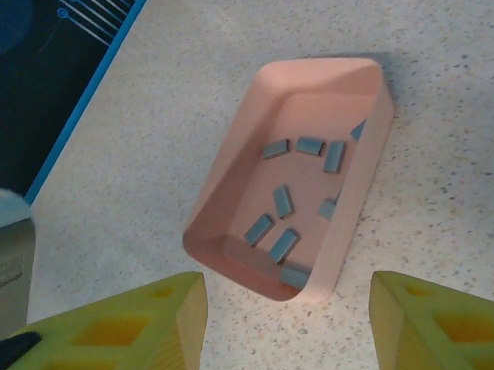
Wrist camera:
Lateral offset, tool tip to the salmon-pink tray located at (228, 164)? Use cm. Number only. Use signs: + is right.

-4.9

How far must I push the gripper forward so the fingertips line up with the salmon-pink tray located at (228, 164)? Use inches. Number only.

9.1

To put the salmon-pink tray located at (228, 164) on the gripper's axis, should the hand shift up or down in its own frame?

down

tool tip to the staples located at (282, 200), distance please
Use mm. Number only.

229

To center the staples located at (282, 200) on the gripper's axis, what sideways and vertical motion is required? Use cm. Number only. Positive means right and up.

-0.2, -11.0

